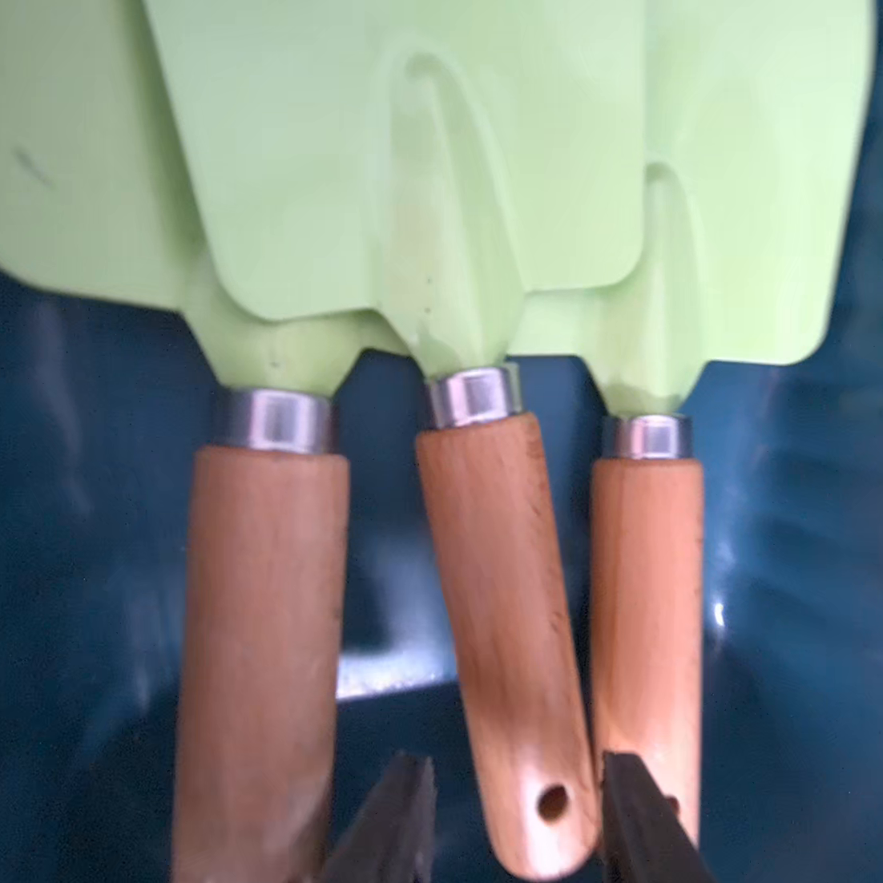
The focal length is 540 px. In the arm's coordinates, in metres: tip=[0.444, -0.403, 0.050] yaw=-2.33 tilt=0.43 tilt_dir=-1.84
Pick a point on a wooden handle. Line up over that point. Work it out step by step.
Wooden handle: pixel (483, 465)
Going straight down, the gripper lands at: (515, 782)
Offset right in the picture ≈ -0.001 m
Offset up in the picture ≈ 0.052 m
Picture right, in the arm's axes = (cos(yaw), sin(yaw)) = (cos(-2.33), sin(-2.33)) = (-0.688, -0.725)
Picture up, in the arm's axes = (-sin(yaw), cos(yaw)) = (0.725, -0.688)
Move = offset right × picture right + offset up × picture up = -0.001 × (-0.688, -0.725) + 0.052 × (0.725, -0.688) = (0.038, -0.035) m
New position = tip + move = (0.444, -0.403) + (0.038, -0.035) = (0.482, -0.438) m
Distance to move = √(0.038² + (-0.035)²) = 0.052 m
Lined up to begin with (within 0.02 m)? 0.052 ≥ 0.02, so no
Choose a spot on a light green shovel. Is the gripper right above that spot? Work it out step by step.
Light green shovel: pixel (755, 68)
Going straight down, the gripper lands at: (515, 782)
Offset right in the picture ≈ 0.054 m
Offset up in the picture ≈ 0.115 m
Picture right, in the arm's axes = (cos(yaw), sin(yaw)) = (cos(-2.33), sin(-2.33)) = (-0.688, -0.725)
Picture up, in the arm's axes = (-sin(yaw), cos(yaw)) = (0.725, -0.688)
Move = offset right × picture right + offset up × picture up = 0.054 × (-0.688, -0.725) + 0.115 × (0.725, -0.688) = (0.046, -0.118) m
New position = tip + move = (0.444, -0.403) + (0.046, -0.118) = (0.490, -0.521) m
Distance to move = √(0.046² + (-0.118)²) = 0.127 m
Lined up (within 0.02 m)? 0.127 ≥ 0.02, so no
